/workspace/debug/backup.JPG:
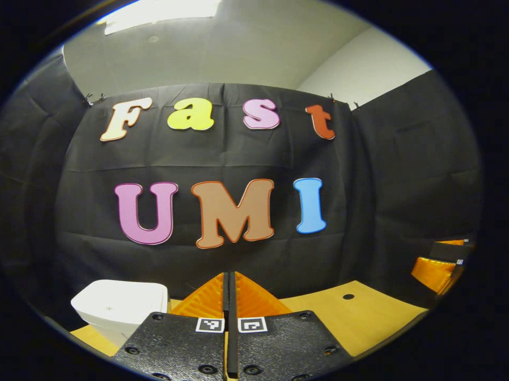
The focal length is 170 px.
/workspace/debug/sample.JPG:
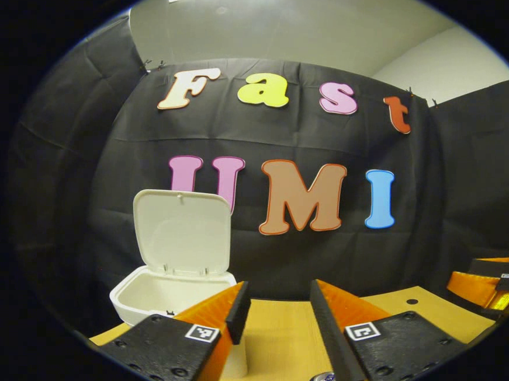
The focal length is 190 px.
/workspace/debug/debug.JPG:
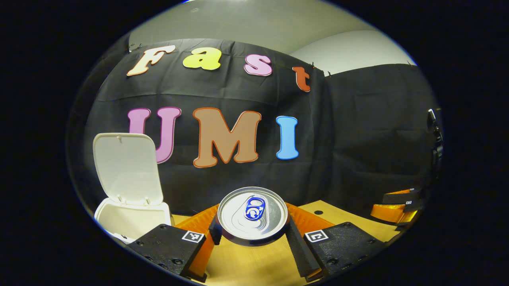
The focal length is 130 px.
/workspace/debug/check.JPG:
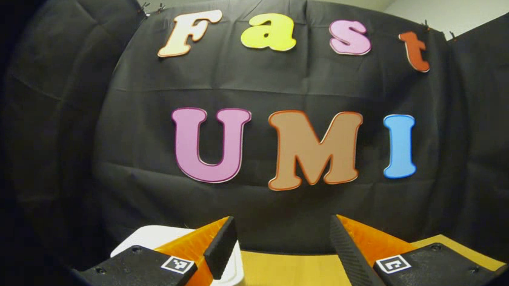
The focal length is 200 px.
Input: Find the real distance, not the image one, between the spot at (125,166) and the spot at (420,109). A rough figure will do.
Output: 1.26 m
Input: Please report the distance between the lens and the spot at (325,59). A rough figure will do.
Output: 0.64 m
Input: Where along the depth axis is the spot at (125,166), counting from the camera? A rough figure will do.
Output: 0.69 m
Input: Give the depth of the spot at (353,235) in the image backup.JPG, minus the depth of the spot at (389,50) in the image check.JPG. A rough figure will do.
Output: 0.17 m
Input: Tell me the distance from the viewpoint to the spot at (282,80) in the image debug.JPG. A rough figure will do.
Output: 0.69 m
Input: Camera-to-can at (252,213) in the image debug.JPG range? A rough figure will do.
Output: 0.11 m
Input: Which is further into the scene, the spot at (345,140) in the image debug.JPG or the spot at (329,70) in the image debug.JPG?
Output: The spot at (329,70) in the image debug.JPG
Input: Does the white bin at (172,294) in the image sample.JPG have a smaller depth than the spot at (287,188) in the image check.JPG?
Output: Yes
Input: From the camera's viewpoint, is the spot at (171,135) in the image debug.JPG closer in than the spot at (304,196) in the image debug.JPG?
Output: Yes
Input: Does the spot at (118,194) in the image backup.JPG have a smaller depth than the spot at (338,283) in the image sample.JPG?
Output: Yes
